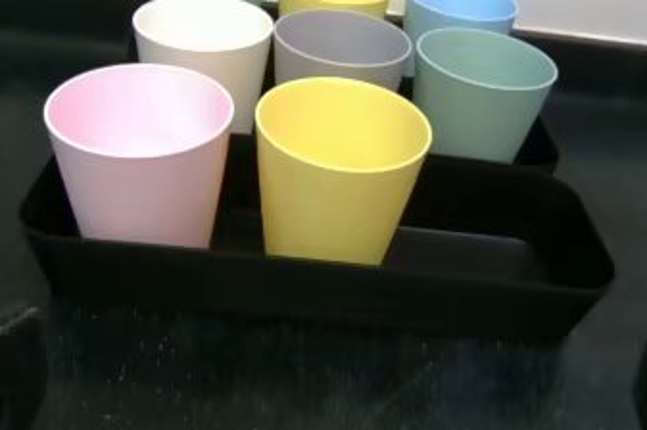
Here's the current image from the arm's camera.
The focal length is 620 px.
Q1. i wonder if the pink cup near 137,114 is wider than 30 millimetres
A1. yep

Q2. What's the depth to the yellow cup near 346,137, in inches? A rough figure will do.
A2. 12 inches

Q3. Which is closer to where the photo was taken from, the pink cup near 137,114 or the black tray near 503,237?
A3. the pink cup

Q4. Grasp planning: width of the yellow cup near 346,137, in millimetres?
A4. 65 millimetres

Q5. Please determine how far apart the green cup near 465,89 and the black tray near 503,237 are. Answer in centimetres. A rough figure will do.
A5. 9 centimetres

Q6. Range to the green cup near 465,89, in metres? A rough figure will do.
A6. 0.33 metres

